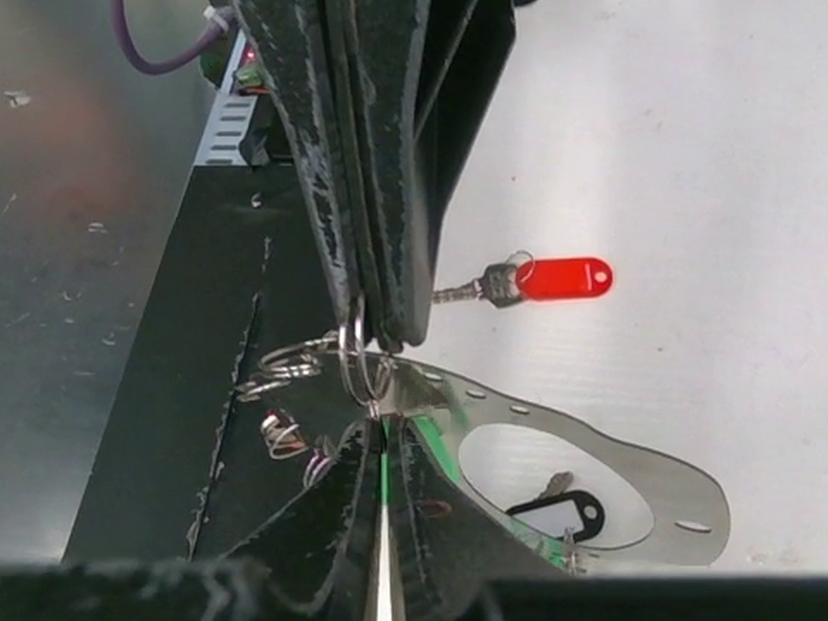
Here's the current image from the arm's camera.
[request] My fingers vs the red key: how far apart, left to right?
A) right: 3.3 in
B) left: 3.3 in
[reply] A
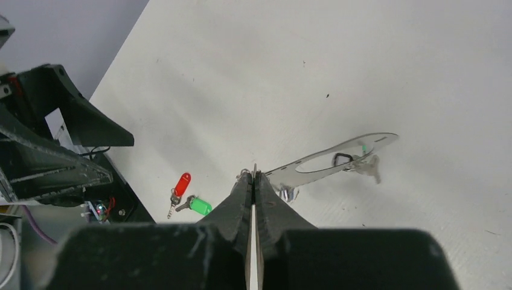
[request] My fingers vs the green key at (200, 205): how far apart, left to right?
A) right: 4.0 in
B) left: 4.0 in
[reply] B
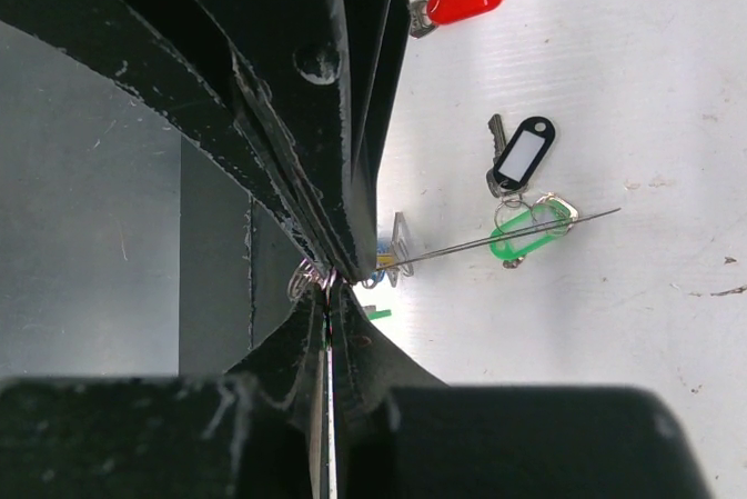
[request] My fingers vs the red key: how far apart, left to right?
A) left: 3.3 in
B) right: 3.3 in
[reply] B
